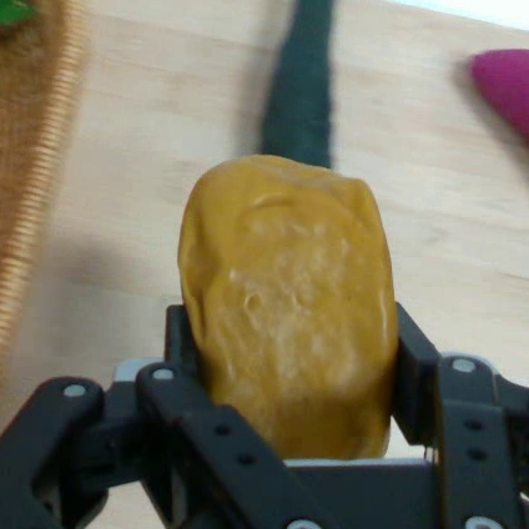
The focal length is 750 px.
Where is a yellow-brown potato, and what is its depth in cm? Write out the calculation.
Position in the image: (285, 268)
Edges: (191, 320), (393, 297)
Apparent span = sqrt((393 - 191)^2 + (320 - 297)^2) = 203 px
Physical span: about 4.5 cm
Depth = focal length * physical span / apparent span = 750 * 4.5 / 203 = 16.6 cm
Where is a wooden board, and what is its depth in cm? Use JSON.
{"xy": [185, 33], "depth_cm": 39.2}
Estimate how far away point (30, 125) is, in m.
0.343
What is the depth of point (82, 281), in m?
0.339
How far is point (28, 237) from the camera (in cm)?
26.9
